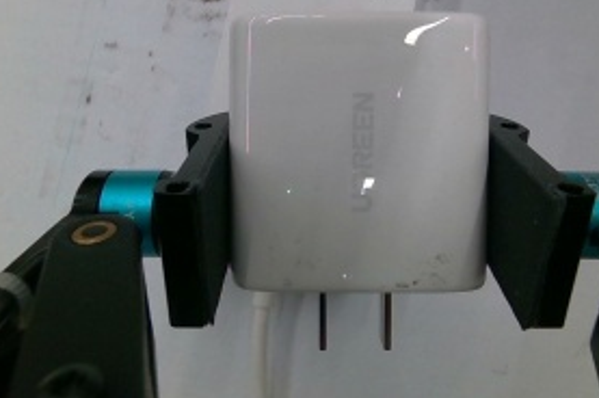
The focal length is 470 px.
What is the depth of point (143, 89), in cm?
25.2
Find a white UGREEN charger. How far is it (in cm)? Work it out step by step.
Pixel: (357, 85)
Opposite edges: (358, 14), (358, 290)
Span in the image = 290 - 14 = 276 px
True span ≈ 4.6 cm
Distance from the camera = focal length × true span / span in the image = 470 × 4.6 / 276 = 7.8 cm
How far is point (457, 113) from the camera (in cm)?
7.6
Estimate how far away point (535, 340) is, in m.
0.218
